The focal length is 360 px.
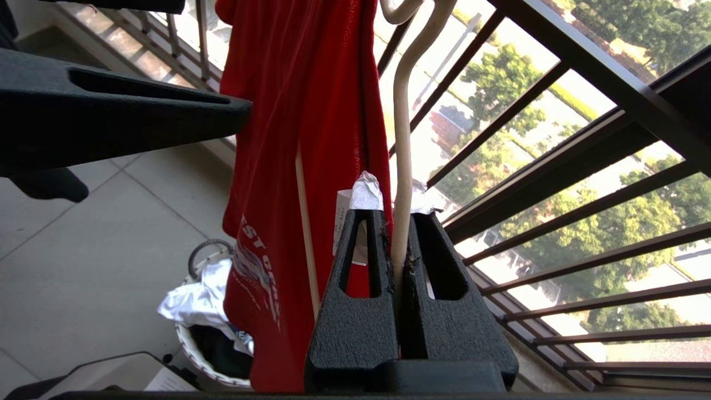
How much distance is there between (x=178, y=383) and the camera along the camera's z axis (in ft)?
3.010

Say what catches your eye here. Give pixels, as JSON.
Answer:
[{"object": "tiled floor", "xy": [94, 266]}]
